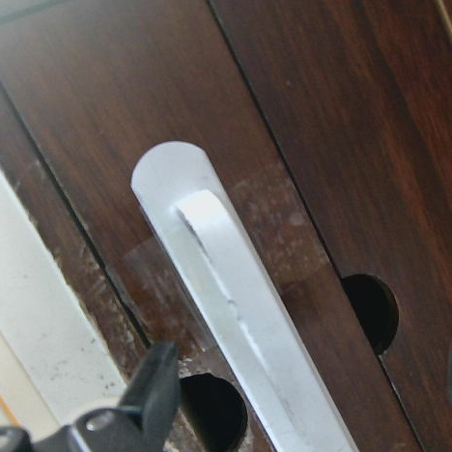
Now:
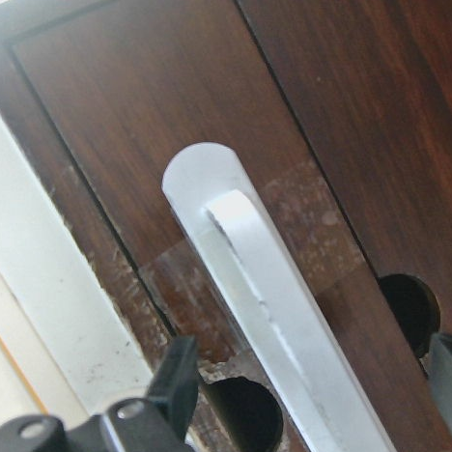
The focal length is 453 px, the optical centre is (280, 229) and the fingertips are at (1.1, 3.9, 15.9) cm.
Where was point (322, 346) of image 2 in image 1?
[288, 344]
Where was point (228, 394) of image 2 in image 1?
[193, 390]
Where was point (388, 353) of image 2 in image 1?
[349, 350]
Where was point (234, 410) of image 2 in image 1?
[198, 406]
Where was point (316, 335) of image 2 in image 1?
[283, 333]
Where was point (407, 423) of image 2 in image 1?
[365, 417]
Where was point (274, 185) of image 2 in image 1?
[243, 186]
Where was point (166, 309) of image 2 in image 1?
[133, 306]
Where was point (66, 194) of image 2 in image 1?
[31, 189]
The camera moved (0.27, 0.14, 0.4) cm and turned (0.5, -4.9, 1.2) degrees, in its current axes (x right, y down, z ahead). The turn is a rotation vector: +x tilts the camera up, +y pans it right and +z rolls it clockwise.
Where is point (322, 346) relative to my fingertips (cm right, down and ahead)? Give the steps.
In image 1: (288, 344)
Lens distortion: small
Without the rotation = (288, 344) rotated by (-0.5, 4.9, -1.2) degrees = (329, 348)
Parallax in x = 329 − 322 = 7 px, too small to triangulate
Estimated depth ≈ 14.3 cm
Right of the camera = (x − centre x) × depth ÷ focal length = (322 − 280) × 14.3 ÷ 453 = 1.3 cm
Down from the camera = (y − centre y) × depth ÷ focal length = (346 − 229) × 14.3 ÷ 453 = 3.7 cm
From the fingertips = (right, down, depth) − fingertips = (1.3, 3.7, 14.3) − (1.1, 3.9, 15.9) = (0.2, -0.2, -1.6) cm
Would closing now pinch that exact spot? yes
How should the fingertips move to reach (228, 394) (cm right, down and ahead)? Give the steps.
In image 1: (193, 390)
Lens distortion: small
Without the rotation = (193, 390) rotated by (-0.5, 4.9, -1.2) degrees = (236, 394)
Parallax in x = 236 − 228 = 8 px, too small to triangulate
Estimated depth ≈ 17.4 cm
Right of the camera = (x − centre x) × depth ÷ focal length = (228 − 280) × 17.4 ÷ 453 = -2.0 cm
Down from the camera = (y − centre y) × depth ÷ focal length = (394 − 229) × 17.4 ÷ 453 = 6.3 cm
From the fingertips = (right, down, depth) − fingertips = (-2.0, 6.3, 17.4) − (1.1, 3.9, 15.9) = (-3.1, 2.4, 1.5) cm
Would closing now pinch that exact spot? no
